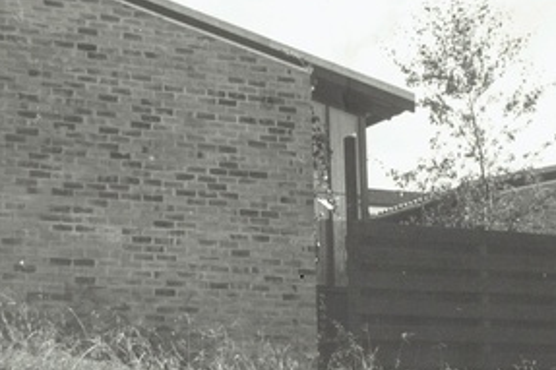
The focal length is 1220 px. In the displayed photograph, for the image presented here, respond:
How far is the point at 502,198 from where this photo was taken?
16986mm

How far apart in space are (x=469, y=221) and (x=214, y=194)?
498 cm

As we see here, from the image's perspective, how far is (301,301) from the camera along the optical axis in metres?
12.7

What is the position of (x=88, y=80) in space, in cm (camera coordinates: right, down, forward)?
(-189, -105, 1239)

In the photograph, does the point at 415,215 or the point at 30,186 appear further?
the point at 415,215

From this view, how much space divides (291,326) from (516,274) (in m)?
2.36

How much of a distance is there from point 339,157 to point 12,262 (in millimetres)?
5901

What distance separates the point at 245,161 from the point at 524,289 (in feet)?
10.5

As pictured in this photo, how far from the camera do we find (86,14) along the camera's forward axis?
493 inches

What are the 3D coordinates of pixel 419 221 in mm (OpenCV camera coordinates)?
(2118, 556, 18194)

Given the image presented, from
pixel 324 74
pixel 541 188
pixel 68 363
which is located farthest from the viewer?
pixel 541 188

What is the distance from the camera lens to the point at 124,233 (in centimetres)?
1220

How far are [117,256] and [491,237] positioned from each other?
366 centimetres

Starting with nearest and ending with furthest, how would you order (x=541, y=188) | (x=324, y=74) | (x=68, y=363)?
(x=68, y=363), (x=324, y=74), (x=541, y=188)

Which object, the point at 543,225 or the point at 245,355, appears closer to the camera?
the point at 245,355

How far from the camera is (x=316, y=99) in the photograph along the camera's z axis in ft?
52.6

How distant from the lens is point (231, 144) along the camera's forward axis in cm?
1291

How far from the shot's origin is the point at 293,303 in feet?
41.6

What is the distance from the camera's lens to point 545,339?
39.5 ft

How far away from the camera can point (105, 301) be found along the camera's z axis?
11.9m

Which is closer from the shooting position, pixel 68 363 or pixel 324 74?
pixel 68 363

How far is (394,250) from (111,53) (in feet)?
11.8

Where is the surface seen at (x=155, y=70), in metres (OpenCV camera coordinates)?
(-1.25, -1.18, 12.71)
